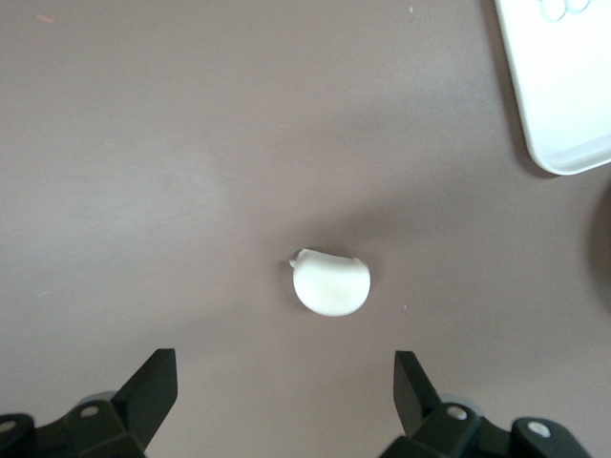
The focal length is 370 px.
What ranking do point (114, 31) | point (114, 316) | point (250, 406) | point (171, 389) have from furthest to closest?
point (250, 406) → point (114, 316) → point (114, 31) → point (171, 389)

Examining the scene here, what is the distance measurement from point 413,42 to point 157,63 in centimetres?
19.8

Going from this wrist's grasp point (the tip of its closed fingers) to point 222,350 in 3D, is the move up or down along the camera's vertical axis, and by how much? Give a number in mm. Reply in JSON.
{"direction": "down", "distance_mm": 40}

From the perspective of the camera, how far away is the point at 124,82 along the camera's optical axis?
10.94 inches

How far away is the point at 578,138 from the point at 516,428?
0.300m

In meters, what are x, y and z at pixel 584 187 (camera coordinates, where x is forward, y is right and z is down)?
(0.318, 0.239, -0.040)

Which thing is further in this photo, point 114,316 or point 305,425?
point 305,425

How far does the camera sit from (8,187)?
0.285m

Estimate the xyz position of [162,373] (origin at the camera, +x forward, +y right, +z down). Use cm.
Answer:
(13.6, -5.4, 5.2)

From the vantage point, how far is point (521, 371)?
346mm

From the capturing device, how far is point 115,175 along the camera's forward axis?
289 millimetres

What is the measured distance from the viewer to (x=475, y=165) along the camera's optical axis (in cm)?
30.8

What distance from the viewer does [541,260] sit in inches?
12.89

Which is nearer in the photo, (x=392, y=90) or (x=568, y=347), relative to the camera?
(x=392, y=90)

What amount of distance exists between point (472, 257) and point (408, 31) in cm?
19.3

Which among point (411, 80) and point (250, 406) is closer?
point (411, 80)

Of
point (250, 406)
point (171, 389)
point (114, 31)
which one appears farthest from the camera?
point (250, 406)

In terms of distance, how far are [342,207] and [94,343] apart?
0.240m

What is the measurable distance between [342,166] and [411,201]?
0.066 meters

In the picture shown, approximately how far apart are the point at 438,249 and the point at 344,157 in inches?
4.48

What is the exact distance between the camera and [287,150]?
11.63 inches

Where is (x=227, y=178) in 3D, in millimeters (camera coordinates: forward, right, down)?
(296, -65, -43)

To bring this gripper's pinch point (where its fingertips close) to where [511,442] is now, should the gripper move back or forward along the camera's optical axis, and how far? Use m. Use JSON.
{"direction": "back", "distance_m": 0.065}

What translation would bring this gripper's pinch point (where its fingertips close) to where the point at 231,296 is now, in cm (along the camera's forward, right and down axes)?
(14.9, -5.5, -0.9)

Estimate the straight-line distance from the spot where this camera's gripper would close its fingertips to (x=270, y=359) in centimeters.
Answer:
17.1

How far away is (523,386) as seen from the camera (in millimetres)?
349

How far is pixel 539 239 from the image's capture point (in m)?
0.324
